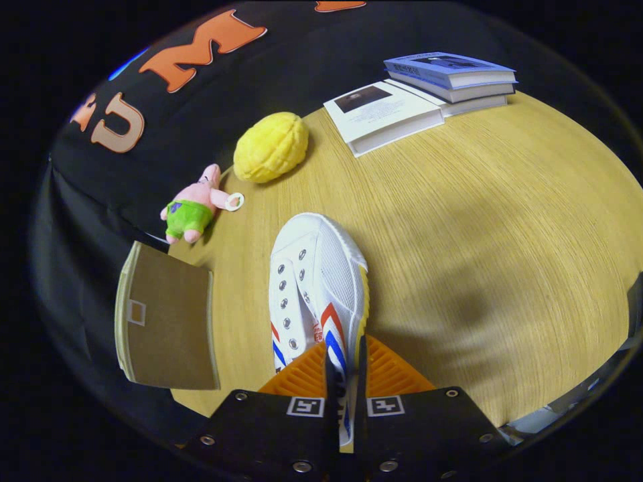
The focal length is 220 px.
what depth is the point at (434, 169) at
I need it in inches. The range from the camera to the point at (434, 169) is 8.8 inches.
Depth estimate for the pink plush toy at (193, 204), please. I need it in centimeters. From the viewpoint of this photo, the pink plush toy at (193, 204) is 45.1 centimeters away.
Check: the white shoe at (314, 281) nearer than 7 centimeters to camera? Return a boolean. False
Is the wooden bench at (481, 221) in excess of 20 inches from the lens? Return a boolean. False
